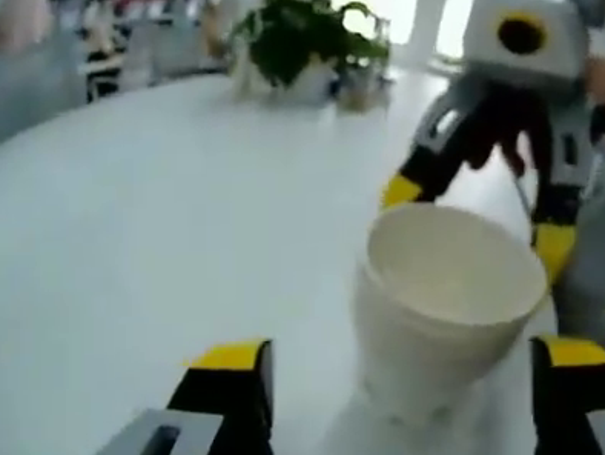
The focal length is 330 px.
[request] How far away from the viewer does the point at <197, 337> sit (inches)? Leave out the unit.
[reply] 8.6
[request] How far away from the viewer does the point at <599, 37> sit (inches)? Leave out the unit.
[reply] 100.8
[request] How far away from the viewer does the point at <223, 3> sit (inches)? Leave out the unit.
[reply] 47.3
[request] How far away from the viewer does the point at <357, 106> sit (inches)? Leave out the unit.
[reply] 29.3
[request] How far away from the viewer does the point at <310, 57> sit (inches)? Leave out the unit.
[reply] 26.9
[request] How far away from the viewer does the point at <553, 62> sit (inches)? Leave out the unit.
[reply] 4.5
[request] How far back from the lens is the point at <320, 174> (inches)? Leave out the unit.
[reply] 17.4
